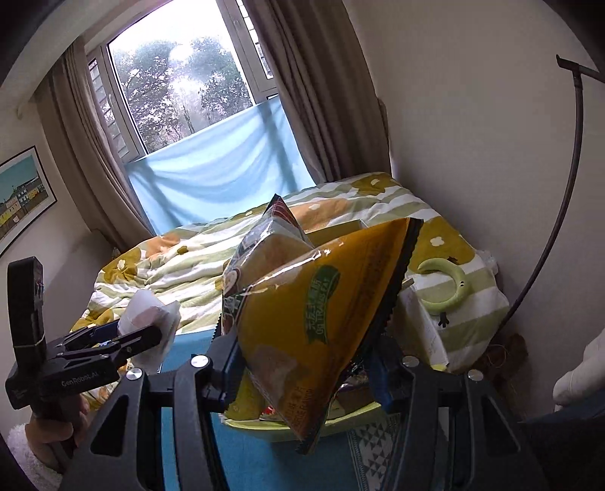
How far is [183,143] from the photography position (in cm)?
123.4

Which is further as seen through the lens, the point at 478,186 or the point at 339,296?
the point at 478,186

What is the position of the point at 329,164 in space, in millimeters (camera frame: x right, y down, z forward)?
(160, -567, 1319)

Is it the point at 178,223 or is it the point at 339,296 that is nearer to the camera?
the point at 339,296

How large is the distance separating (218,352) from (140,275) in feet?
4.353

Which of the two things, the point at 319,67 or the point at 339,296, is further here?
the point at 319,67

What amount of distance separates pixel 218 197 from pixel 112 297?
946 mm

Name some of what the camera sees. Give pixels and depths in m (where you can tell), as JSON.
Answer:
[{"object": "curved black rod", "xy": [563, 211]}, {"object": "yellow bag", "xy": [321, 302], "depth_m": 0.084}]

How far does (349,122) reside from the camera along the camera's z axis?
3.924 feet

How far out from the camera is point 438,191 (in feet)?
2.987

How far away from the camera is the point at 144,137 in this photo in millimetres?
1138

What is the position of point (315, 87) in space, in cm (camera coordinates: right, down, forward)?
(6.9, -93.8, 102.4)

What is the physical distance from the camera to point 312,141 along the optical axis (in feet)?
3.992

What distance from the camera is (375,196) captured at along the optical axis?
3.334 ft

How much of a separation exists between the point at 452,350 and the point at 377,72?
4.311 ft

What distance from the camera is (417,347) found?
238 millimetres

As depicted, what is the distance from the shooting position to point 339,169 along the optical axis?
4.438ft

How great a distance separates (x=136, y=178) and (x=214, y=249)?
949mm
